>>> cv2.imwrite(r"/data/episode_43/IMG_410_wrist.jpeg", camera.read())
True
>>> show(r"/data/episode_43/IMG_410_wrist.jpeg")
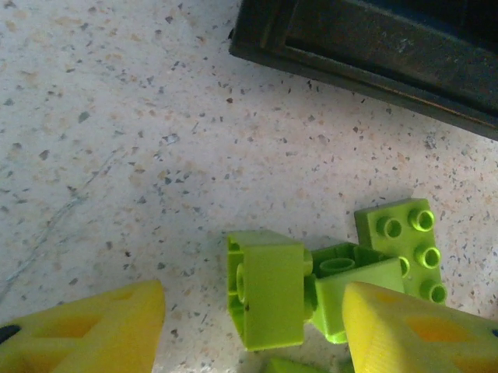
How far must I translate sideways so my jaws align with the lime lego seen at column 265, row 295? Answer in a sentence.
Lining my fingers up with the lime lego seen at column 265, row 295 takes a sideways move of 4 millimeters to the right.
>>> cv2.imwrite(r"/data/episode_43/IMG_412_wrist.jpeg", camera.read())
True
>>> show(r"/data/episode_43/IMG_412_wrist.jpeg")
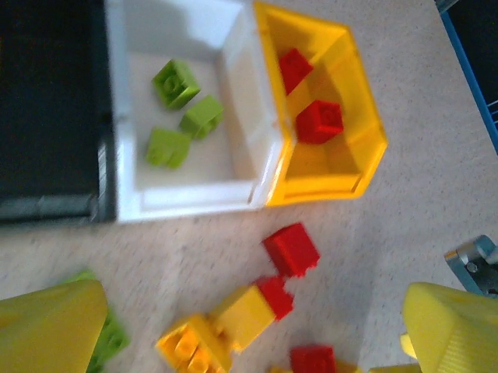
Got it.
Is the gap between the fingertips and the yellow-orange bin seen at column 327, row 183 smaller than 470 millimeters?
yes
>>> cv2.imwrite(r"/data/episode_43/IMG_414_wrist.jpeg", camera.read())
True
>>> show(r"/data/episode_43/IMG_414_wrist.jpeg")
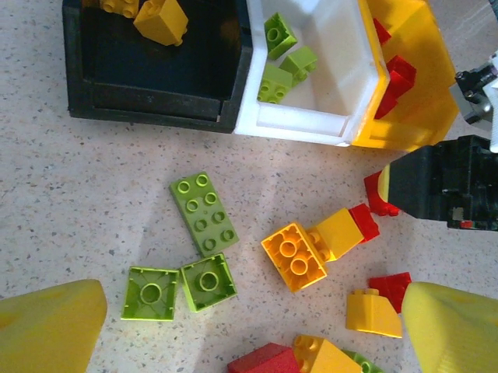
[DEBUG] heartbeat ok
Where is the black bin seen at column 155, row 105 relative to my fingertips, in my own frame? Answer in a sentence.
Measured from the fingertips in the gripper frame, the black bin seen at column 155, row 105 lies 72 millimeters to the left, 25 millimeters up and 156 millimeters forward.
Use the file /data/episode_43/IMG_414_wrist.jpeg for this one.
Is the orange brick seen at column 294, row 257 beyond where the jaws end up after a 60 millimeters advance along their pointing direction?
yes
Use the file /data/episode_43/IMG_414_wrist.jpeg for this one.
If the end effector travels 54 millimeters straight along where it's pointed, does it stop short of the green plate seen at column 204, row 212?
yes
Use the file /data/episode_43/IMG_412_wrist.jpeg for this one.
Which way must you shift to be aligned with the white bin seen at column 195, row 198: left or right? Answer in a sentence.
Horizontally, the white bin seen at column 195, row 198 is offset from the gripper to the left.
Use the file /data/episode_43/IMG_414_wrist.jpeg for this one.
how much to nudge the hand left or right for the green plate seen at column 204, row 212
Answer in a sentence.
Lining my fingers up with the green plate seen at column 204, row 212 takes a sideways move of 39 millimeters to the left.
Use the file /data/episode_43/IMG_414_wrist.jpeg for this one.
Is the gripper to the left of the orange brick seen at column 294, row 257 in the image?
yes
